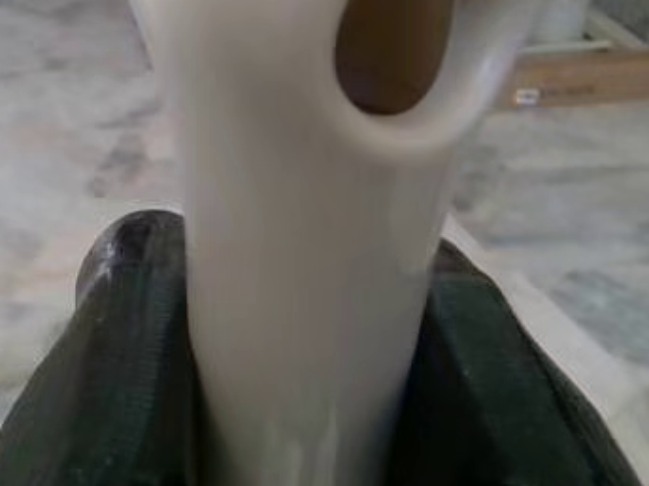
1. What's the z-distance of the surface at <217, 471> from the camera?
Depth: 2.9 in.
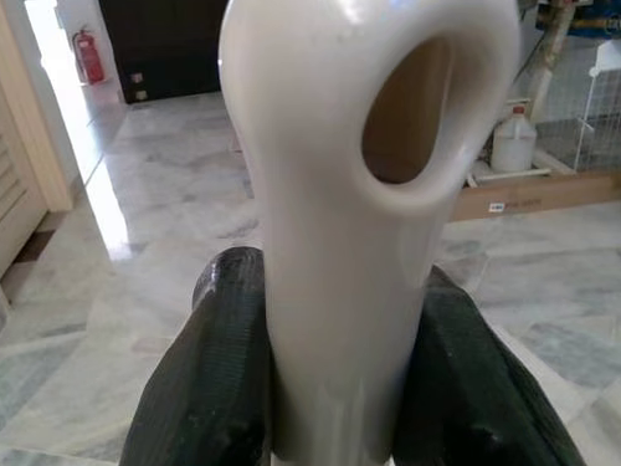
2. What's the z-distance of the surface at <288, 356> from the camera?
Depth: 2.6 in.
